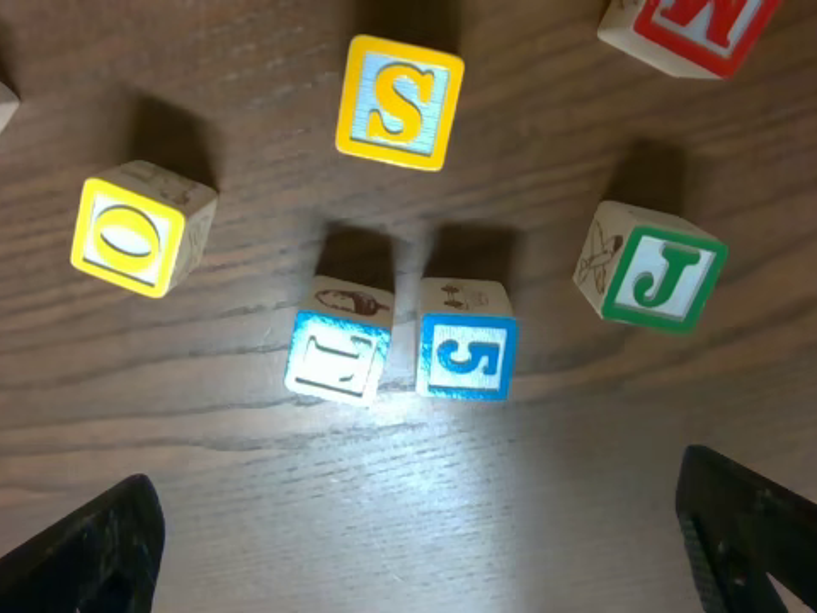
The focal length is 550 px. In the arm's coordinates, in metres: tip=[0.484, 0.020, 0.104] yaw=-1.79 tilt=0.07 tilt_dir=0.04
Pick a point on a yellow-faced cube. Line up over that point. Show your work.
Yellow-faced cube: pixel (147, 206)
Going straight down, the gripper lands at: (408, 293)
Error right in the picture ~ -0.074 m
Error up in the picture ~ 0.037 m
Picture right, in the arm's axes = (cos(yaw), sin(yaw)) = (cos(-1.79), sin(-1.79)) = (-0.217, -0.976)
Picture up, in the arm's axes = (-sin(yaw), cos(yaw)) = (0.976, -0.217)
Move = error right * picture right + error up * picture up = -0.074 * (-0.217, -0.976) + 0.037 * (0.976, -0.217) = (0.052, 0.064) m
Target = tip + move = (0.484, 0.020) + (0.052, 0.064) = (0.536, 0.084) m
Distance to move = sqrt(0.052**2 + 0.064**2) = 0.082 m
Lined up to begin with (within 0.02 m)? 0.082 >= 0.02, so no
